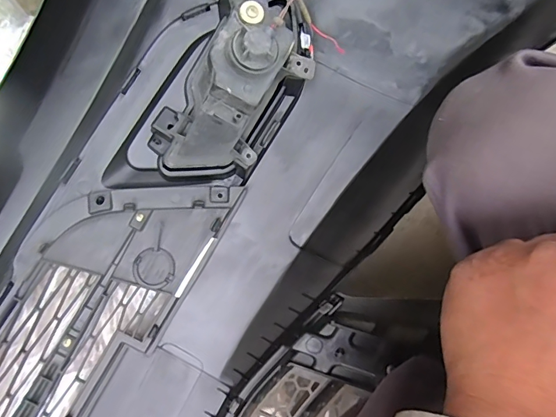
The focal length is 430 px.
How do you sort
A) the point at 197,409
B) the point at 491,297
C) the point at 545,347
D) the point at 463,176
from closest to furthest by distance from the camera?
the point at 545,347 → the point at 491,297 → the point at 463,176 → the point at 197,409

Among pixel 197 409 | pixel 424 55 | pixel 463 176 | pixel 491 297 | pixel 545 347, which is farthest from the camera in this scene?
pixel 197 409

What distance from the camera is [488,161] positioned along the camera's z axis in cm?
27.0

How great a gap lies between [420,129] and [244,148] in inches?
8.24

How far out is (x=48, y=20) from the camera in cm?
46.2

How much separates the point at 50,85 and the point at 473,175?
47.2 cm

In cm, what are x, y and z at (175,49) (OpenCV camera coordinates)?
(-11.8, -18.3, 47.8)

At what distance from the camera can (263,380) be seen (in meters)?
0.500

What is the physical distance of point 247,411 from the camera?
0.496 m

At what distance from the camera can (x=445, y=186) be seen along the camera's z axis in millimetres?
300

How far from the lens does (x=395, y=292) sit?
60.3 centimetres

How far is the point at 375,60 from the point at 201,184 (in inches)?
9.92

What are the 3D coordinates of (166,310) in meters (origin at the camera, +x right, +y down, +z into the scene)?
(-0.131, 0.119, 0.500)

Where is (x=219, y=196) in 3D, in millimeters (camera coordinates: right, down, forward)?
(-70, -15, 506)

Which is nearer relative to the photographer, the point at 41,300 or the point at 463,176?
the point at 463,176

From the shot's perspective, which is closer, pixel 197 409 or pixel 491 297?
pixel 491 297

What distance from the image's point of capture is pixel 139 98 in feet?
1.598

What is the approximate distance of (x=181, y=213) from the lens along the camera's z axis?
498mm

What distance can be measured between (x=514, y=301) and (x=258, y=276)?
357 mm

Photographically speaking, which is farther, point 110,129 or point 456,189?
point 110,129

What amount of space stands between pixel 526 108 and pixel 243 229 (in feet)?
1.138

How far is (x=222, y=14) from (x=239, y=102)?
0.144m

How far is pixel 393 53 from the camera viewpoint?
486 millimetres
